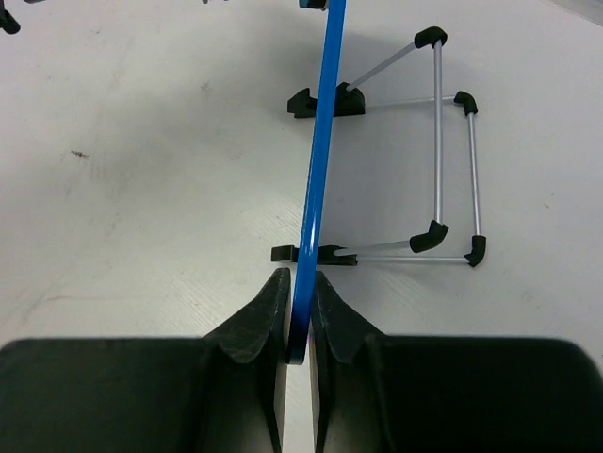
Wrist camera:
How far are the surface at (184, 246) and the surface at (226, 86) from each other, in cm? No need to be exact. 18 centimetres
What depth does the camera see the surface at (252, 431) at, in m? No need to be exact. 0.06 metres
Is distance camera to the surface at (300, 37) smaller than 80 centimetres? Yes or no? yes
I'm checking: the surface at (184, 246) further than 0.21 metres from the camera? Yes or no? yes
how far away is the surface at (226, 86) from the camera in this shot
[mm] 408 millimetres
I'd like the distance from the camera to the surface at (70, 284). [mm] 393 millimetres
